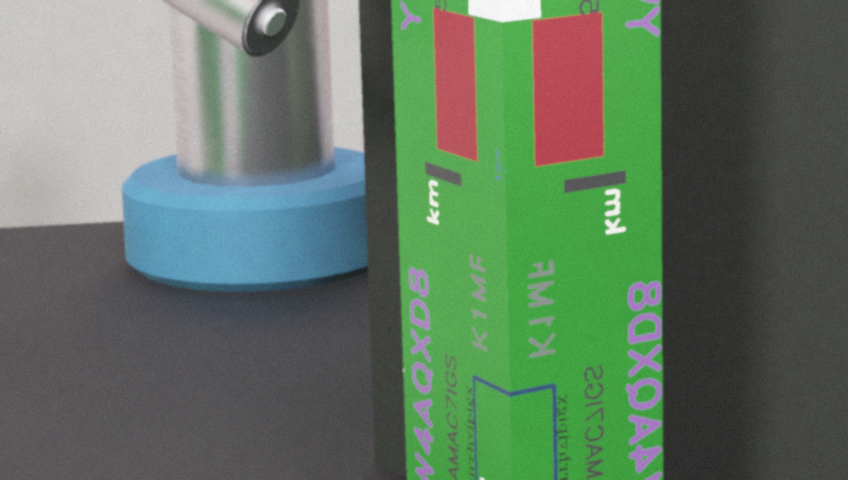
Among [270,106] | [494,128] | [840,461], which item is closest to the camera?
[494,128]

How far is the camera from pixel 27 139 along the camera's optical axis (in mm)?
3938

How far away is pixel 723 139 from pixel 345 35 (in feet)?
10.131

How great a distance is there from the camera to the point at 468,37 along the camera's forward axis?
0.492 metres

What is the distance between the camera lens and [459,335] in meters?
0.513

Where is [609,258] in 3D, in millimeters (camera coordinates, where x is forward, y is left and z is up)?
(503, -39, -4)

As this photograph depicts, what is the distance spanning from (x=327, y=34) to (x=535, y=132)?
40.7 centimetres

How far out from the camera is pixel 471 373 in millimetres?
511

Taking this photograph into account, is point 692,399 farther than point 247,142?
No

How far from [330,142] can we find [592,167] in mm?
406

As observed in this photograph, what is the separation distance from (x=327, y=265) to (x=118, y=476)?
0.683 ft

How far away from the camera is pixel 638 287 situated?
50.9cm

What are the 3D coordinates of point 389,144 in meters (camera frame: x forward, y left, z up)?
(0.650, 0.009, 0.026)

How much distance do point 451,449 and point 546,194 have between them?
66 millimetres

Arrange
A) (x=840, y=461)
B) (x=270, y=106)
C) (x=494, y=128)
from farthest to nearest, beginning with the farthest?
(x=270, y=106), (x=840, y=461), (x=494, y=128)

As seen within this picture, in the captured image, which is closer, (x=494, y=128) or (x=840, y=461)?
(x=494, y=128)

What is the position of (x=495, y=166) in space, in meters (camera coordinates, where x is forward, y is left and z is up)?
(0.490, -0.015, 0.015)

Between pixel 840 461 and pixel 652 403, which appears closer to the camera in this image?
pixel 652 403

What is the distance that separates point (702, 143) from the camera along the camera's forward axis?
1.876ft

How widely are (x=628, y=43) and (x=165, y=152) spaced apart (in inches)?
132.42

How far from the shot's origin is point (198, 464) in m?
0.686

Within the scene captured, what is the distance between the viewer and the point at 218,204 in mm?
861

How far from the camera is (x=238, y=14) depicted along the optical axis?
0.520 m
